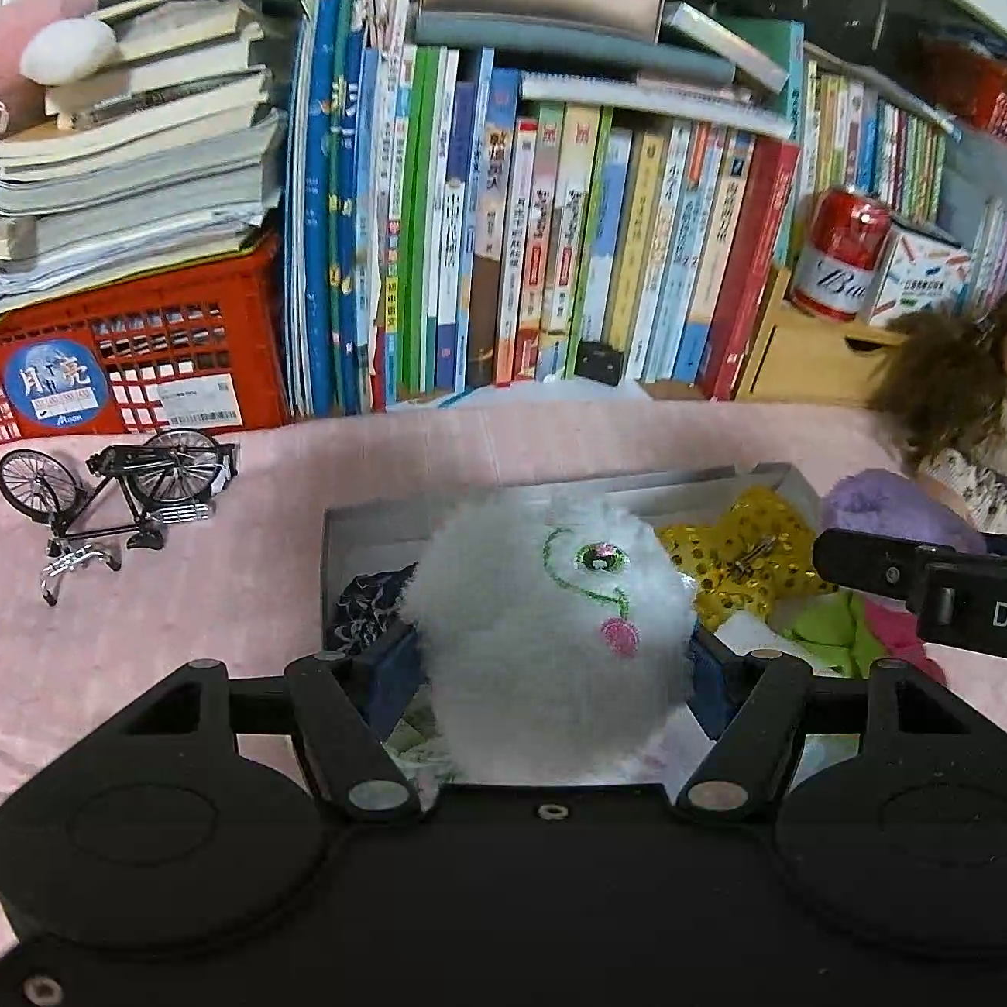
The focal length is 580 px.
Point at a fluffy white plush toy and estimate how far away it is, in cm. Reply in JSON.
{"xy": [556, 620], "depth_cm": 12.5}
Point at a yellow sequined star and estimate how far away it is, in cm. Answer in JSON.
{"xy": [750, 558], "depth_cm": 29.9}
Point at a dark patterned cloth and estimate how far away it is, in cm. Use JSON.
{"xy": [362, 613], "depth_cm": 24.8}
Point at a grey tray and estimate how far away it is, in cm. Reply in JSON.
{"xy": [369, 540], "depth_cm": 31.0}
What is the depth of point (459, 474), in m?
0.378
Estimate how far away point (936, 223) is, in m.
0.457
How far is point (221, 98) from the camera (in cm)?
22.1
